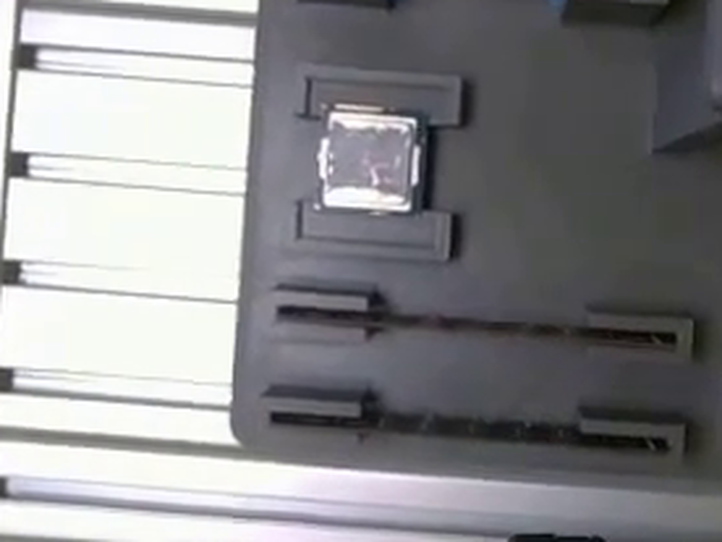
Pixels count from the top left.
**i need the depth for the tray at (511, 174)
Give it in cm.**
Approximately 36.2 centimeters

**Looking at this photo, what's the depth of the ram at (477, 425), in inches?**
Approximately 14.4 inches

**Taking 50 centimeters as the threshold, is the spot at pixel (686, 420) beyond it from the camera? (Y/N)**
N

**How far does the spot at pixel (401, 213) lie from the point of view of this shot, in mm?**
Approximately 359 millimeters

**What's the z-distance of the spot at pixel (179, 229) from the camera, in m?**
Approximately 0.384 meters

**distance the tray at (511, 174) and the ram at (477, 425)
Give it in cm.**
Approximately 9.0 centimeters

